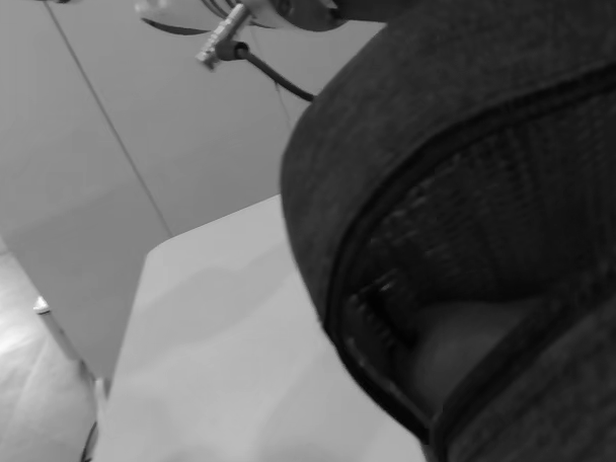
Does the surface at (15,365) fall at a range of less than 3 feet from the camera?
No.
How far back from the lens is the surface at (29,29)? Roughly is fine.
4 feet.
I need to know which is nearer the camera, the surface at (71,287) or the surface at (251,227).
The surface at (251,227).
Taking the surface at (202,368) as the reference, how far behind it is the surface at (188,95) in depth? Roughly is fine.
3 feet.
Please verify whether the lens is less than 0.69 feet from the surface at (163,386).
No.
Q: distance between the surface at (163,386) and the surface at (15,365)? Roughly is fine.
7 feet.
